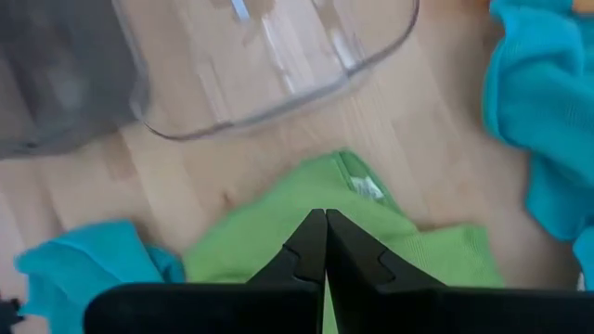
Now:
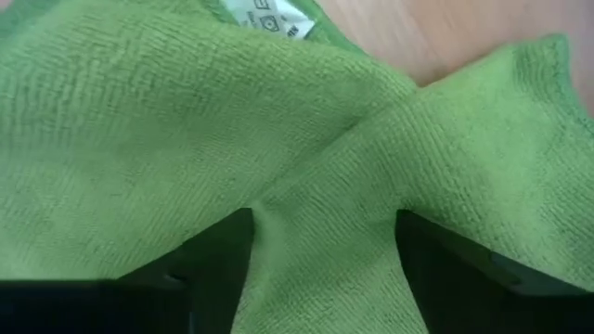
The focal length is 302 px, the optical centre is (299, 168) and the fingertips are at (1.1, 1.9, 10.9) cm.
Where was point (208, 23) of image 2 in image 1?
[346, 190]
